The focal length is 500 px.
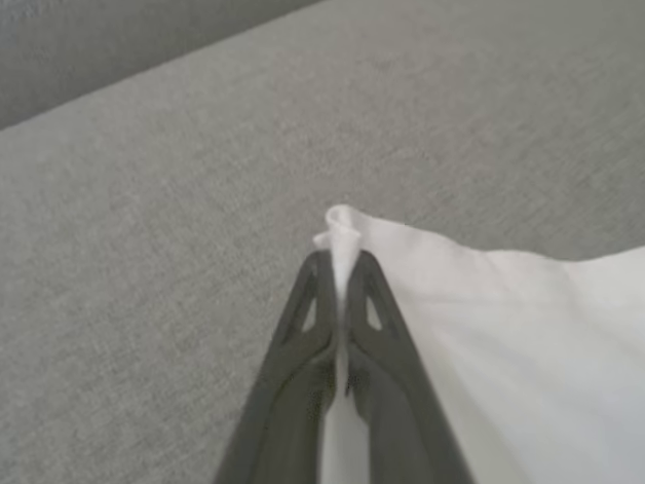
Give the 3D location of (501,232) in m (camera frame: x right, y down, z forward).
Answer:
(0.055, -0.003, 0.152)

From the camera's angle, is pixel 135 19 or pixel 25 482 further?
pixel 135 19

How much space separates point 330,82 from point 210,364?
112 millimetres

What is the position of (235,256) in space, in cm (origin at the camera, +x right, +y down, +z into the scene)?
(-2.5, 0.4, 14.9)

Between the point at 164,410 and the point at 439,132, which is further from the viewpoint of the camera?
the point at 439,132

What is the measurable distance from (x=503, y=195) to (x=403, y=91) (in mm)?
56

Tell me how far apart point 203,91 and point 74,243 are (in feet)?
0.25

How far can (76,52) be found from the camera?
273 mm

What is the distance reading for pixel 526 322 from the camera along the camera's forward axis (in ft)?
0.42

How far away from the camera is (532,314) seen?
12.9cm

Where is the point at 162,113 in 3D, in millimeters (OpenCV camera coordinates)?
(-60, -48, 188)

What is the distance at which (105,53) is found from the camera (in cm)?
28.1

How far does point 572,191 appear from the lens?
159 millimetres

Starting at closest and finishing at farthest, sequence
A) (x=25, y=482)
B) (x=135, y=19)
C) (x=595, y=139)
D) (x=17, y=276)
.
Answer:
(x=25, y=482) < (x=17, y=276) < (x=595, y=139) < (x=135, y=19)

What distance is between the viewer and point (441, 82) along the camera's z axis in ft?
0.61

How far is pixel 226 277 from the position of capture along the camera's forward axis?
0.478 ft

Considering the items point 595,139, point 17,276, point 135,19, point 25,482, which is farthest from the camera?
point 135,19

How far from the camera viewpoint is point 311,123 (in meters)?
0.18

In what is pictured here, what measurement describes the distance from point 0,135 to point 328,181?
136 millimetres

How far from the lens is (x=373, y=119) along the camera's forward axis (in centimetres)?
17.6
